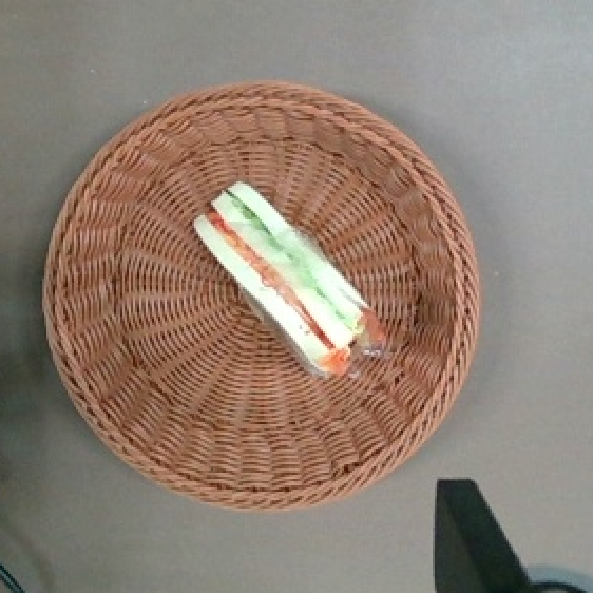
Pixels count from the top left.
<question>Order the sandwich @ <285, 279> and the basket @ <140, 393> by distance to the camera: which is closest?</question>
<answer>The sandwich.</answer>
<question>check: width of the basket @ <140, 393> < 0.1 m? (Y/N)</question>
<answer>N.</answer>
